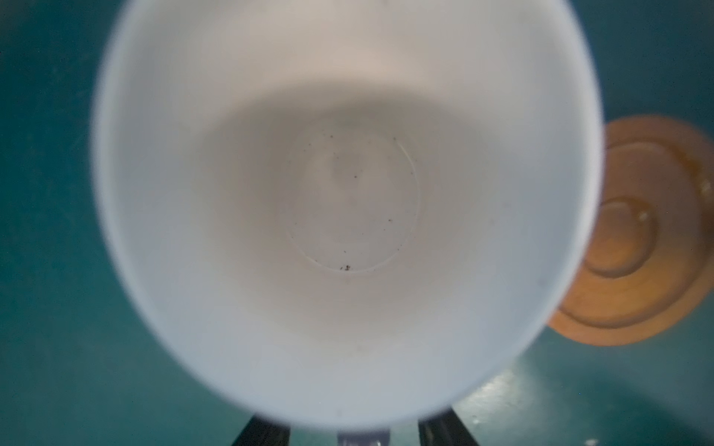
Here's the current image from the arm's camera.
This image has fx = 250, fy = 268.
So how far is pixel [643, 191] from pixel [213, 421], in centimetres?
Roughly 26.6 centimetres.

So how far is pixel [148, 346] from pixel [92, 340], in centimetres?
Roughly 3.4 centimetres.

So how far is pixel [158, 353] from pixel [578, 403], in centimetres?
Roughly 25.6 centimetres.

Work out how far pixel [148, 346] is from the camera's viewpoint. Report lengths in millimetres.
Somewhere near 148 millimetres.

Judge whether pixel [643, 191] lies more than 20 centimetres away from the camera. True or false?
false

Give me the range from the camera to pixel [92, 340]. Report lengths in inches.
I'd estimate 5.8 inches.

